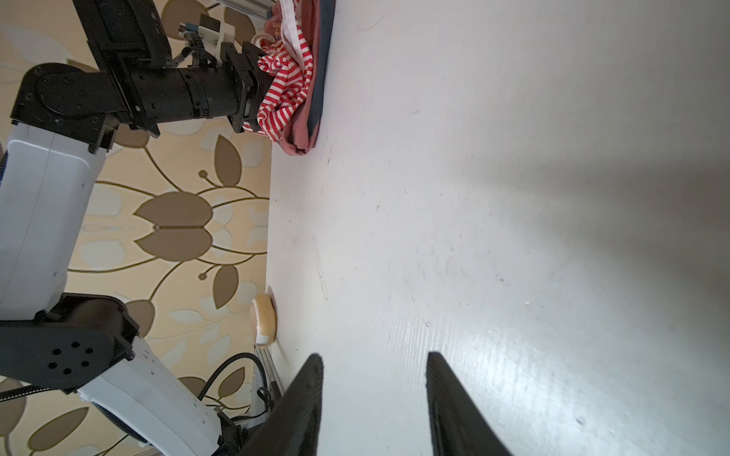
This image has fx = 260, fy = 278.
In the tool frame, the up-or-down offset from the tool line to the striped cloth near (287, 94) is 8.1 cm up.
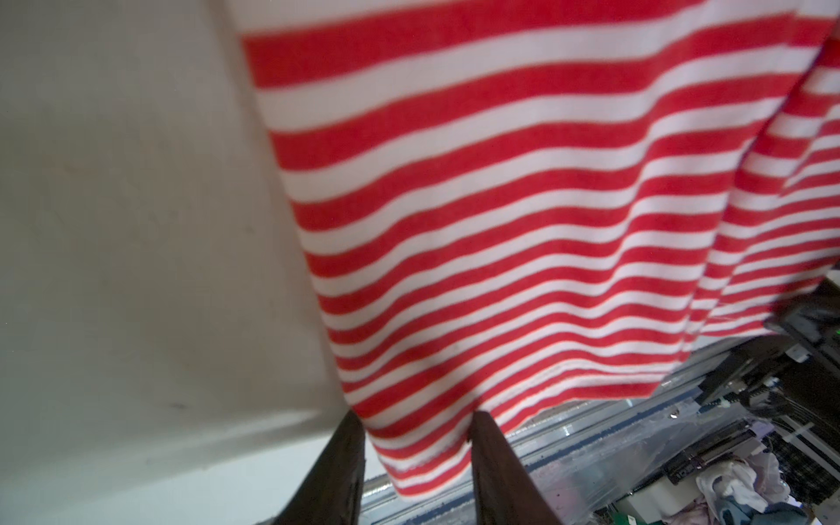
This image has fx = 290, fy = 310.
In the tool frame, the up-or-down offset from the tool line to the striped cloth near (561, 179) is 7.5 cm up.
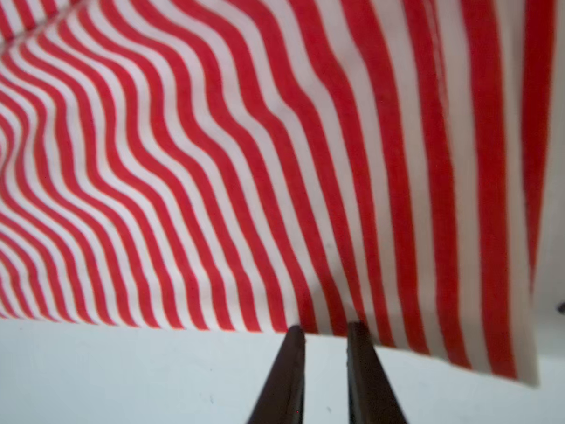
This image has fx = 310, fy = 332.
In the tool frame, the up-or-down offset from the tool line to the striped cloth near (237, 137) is 5.5 cm up.
